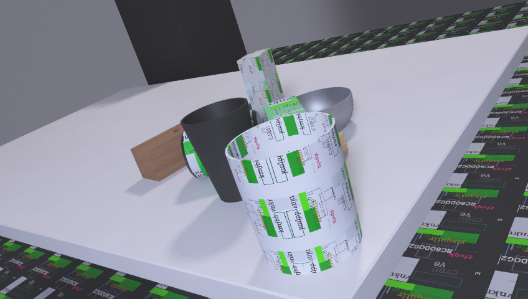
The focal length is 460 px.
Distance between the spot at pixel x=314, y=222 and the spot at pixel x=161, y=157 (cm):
39
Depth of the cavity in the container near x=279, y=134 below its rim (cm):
11
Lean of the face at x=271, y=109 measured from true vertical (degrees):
90
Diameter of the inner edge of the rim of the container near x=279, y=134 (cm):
9
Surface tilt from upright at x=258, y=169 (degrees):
0
